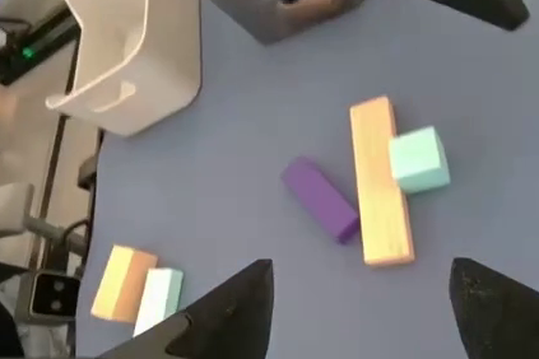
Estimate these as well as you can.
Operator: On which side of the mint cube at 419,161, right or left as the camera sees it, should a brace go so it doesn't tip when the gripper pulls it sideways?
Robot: left
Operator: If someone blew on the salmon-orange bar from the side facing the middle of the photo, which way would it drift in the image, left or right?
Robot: right
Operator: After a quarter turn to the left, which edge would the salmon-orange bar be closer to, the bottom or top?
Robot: top
